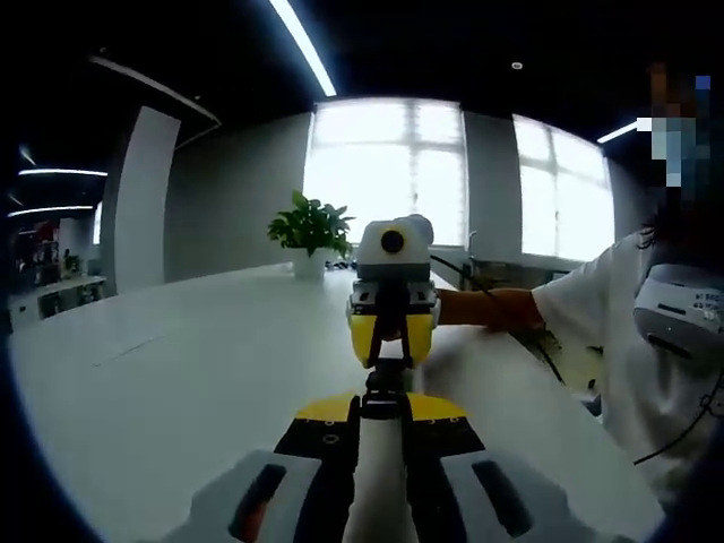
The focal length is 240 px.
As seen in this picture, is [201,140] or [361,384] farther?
[201,140]

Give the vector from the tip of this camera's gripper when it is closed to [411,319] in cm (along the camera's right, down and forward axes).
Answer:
(3.6, -2.0, 8.7)

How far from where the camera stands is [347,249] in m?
1.070

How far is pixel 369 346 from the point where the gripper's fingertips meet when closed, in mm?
75

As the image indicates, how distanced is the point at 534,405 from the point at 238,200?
2946 mm

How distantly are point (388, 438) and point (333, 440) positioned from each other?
0.102 m

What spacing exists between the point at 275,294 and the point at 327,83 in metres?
2.251

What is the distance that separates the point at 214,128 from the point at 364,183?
7.608 feet

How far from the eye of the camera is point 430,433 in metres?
0.075

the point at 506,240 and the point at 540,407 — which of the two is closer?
the point at 540,407

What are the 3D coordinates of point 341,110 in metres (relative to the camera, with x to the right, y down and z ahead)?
(-0.377, -2.049, 2.233)

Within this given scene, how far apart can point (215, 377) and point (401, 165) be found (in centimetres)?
255.2

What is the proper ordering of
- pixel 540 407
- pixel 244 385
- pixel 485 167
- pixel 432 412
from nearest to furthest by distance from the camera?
pixel 432 412 < pixel 540 407 < pixel 244 385 < pixel 485 167

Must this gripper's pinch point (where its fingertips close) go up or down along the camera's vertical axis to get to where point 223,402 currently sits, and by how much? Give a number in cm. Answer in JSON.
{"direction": "down", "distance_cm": 5.5}

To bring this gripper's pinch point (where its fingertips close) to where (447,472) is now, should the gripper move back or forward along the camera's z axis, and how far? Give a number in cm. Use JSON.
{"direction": "back", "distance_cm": 7.2}

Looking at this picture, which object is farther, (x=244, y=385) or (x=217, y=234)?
(x=217, y=234)

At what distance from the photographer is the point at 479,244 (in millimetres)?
2225

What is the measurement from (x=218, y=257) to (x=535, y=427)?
303.3 cm

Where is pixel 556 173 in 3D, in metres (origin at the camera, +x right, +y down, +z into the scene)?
(2.135, -1.313, 1.963)

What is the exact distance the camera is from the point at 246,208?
2327 millimetres

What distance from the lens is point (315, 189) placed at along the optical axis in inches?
96.31

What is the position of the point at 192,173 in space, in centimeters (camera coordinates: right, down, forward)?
(-239.1, -148.8, 224.2)

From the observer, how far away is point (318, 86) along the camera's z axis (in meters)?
1.858

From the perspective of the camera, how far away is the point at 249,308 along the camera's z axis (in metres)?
0.475

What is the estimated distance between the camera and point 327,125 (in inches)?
90.10

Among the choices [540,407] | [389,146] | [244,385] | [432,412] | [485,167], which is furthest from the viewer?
[389,146]

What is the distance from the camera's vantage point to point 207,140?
219.8 centimetres
